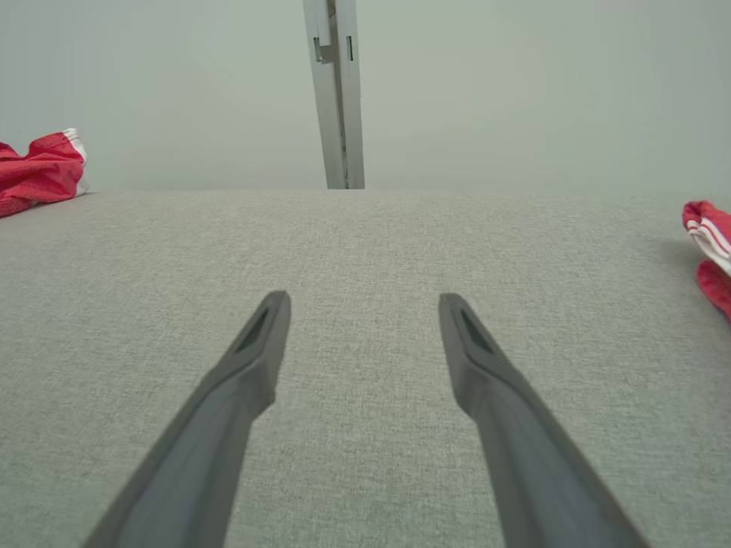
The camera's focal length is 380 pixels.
<question>Work out how far the spot at pixel <126, 83> is from the camera's viewpoint.</question>
<answer>About 66.2 cm.</answer>
<question>What depth would a depth sensor at the camera report for the spot at pixel <105, 27>?</question>
<answer>About 61.0 cm.</answer>
<question>Does the spot at pixel <265, 46> lie beyond 100 cm of the camera?</question>
<answer>No.</answer>
<question>Find the distance between the spot at pixel <88, 81> and the camera.</question>
<answer>About 66.6 cm.</answer>
<question>Which object, the spot at pixel <486, 311> or the spot at pixel <690, 81>, has more distance to the camera?</question>
<answer>The spot at pixel <690, 81>.</answer>
<question>Can you estimate how far the spot at pixel <105, 27> is from the spot at pixel <126, 83>?</question>
<answer>About 9.1 cm.</answer>
<question>Looking at this photo, what's the depth of the spot at pixel <410, 135>?</question>
<answer>About 67.1 cm.</answer>
<question>how far the spot at pixel <486, 311> from the spot at pixel <265, 46></question>
<answer>About 59.5 cm.</answer>
